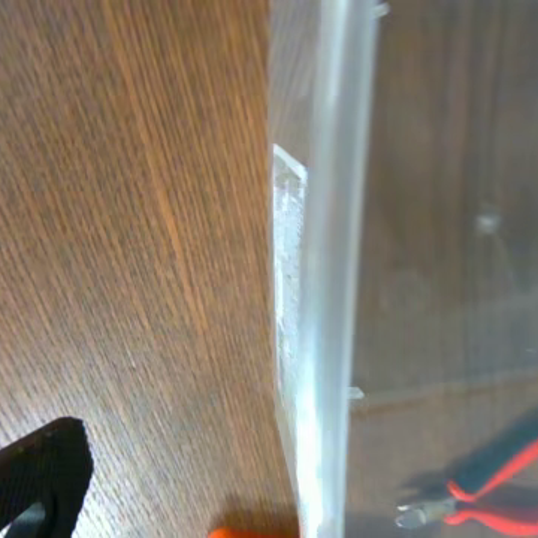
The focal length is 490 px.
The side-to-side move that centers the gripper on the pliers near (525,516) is 11.2 cm to the right.
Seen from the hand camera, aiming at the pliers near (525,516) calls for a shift down.
